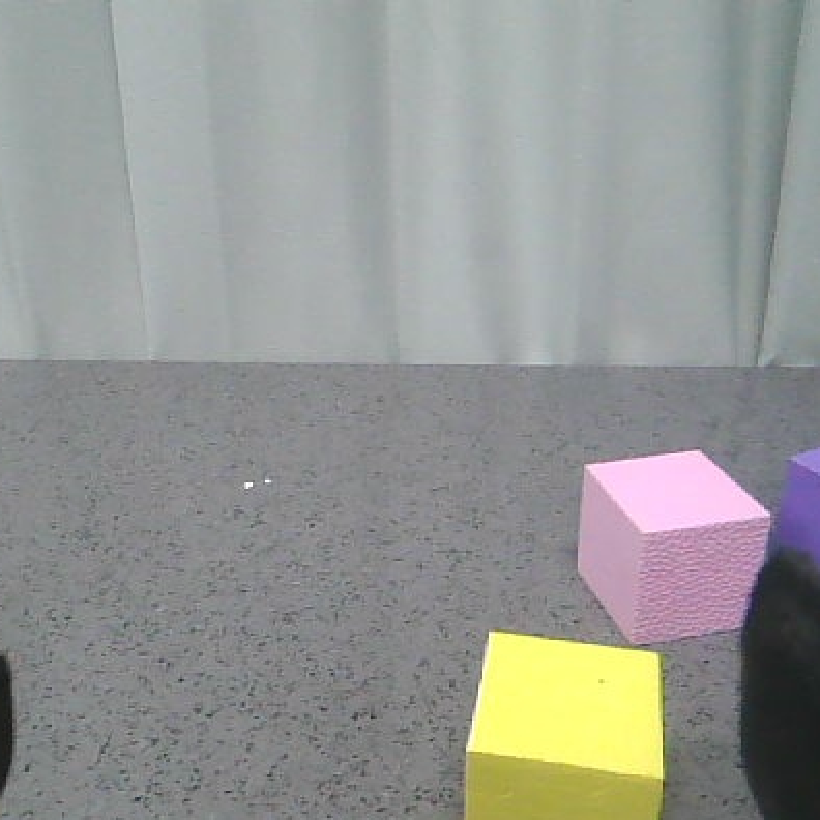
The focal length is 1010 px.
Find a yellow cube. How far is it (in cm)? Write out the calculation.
Location: (562, 760)
Edges: (467, 761), (662, 786)
Size in pixels = √((662 - 467)² + (786 - 761)²) = 197 px
Actual size ≈ 5.9 cm
Depth = focal length × actual size / size in pixels = 1010 × 5.9 / 197 = 30.2 cm
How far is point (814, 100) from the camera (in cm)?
64.1
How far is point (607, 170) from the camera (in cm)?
68.6
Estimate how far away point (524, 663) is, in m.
0.35
